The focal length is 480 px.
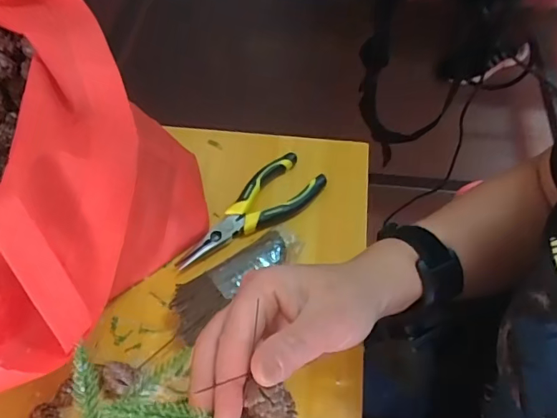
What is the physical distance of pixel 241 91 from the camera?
917 millimetres

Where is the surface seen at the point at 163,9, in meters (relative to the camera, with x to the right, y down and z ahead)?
(-0.167, -0.287, 0.683)

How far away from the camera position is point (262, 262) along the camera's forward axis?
0.408m

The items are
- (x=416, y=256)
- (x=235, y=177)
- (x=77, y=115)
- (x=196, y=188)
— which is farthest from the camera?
(x=235, y=177)

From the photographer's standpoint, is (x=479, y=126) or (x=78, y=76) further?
(x=479, y=126)

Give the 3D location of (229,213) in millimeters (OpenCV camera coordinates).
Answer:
(-46, 4, 444)

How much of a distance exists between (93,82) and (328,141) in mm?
249

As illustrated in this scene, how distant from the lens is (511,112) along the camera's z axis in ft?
3.917

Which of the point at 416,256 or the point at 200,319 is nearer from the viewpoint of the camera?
the point at 416,256

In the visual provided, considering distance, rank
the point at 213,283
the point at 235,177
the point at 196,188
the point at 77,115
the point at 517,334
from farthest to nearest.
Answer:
the point at 235,177, the point at 196,188, the point at 213,283, the point at 77,115, the point at 517,334

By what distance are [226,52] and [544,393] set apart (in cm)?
70.0

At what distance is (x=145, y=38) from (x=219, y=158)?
1.174 ft

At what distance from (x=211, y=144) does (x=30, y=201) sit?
0.241m

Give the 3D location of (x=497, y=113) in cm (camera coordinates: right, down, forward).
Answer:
(52.5, -22.9, 118.0)

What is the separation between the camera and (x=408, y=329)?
1.050 feet

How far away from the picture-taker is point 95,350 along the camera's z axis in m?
0.387

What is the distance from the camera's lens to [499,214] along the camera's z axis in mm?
331

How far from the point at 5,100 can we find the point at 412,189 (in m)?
0.732

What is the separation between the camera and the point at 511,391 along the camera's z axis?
246 mm

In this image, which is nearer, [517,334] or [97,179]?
[517,334]

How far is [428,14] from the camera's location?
0.745 metres

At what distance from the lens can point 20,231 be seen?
10.11 inches

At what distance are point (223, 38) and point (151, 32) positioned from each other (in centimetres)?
11.3
